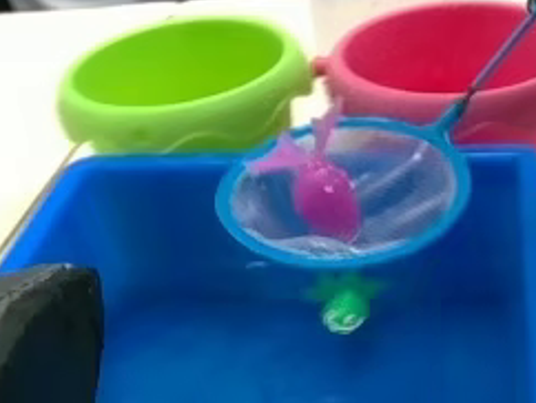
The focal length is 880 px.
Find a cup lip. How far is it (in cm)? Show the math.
Position in the image: (71, 91)
Edge pixels: (69, 64), (306, 64)
Size in the image = 306 - 69 = 237 px
Real size ≈ 11.6 cm
Depth = focal length · real size / size in the image = 880 · 11.6 / 237 = 43.1 cm
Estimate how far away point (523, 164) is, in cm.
31.2
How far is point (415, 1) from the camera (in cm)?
51.8
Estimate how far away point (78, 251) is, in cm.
34.8
